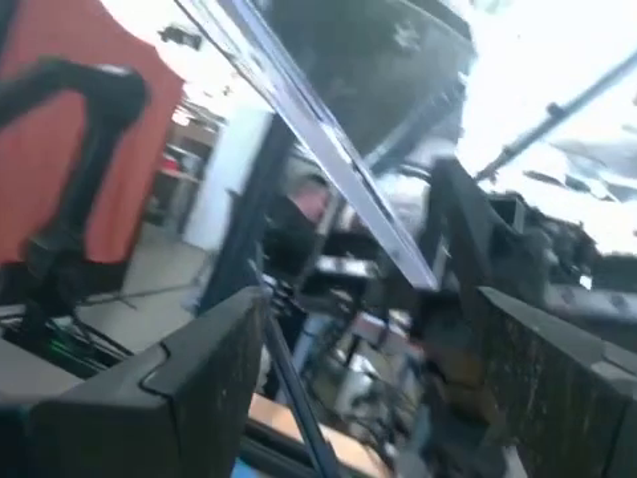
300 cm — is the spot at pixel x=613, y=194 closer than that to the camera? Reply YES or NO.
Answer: NO
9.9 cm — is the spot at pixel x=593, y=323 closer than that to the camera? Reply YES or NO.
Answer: NO
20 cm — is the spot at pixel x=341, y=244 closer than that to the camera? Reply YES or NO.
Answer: NO
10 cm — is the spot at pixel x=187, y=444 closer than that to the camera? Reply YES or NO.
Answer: YES
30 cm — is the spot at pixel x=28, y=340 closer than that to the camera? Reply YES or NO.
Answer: NO
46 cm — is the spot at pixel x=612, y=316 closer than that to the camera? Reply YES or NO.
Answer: YES
